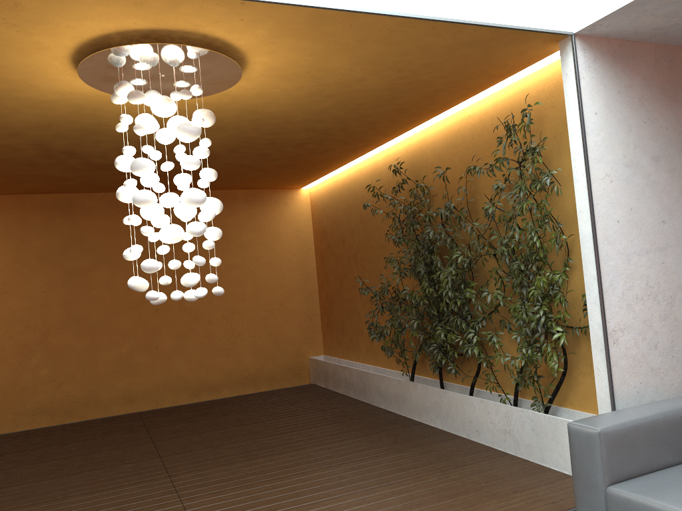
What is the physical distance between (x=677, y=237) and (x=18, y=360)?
7399 millimetres

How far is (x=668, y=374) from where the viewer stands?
3998mm

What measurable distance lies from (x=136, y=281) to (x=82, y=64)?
1.32 m

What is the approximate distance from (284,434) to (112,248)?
3753mm

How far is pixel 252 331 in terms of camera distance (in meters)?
8.69

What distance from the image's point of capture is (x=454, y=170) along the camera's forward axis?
222 inches

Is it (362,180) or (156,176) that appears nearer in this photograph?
(156,176)

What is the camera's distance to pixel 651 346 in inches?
156

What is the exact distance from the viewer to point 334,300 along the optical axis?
338 inches

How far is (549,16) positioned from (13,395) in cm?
734

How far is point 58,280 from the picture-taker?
7.72m

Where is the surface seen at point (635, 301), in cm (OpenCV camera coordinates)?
(196, 31, 393)

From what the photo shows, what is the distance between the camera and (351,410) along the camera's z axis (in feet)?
22.5

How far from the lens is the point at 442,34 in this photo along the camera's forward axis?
370 cm

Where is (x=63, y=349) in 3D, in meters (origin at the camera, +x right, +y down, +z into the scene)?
(-3.61, 1.23, 7.69)

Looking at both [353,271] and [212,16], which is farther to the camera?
[353,271]

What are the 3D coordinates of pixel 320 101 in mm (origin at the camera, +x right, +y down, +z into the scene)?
(-167, -1264, 4843)

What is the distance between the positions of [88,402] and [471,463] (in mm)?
5374

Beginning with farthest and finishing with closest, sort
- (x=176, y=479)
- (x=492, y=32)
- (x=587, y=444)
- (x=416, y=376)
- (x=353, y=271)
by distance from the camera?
(x=353, y=271), (x=416, y=376), (x=176, y=479), (x=492, y=32), (x=587, y=444)

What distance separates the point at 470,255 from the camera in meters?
4.80

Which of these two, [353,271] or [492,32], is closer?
[492,32]

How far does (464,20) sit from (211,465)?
4095mm

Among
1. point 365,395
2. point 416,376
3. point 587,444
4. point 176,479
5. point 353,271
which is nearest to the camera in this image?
point 587,444
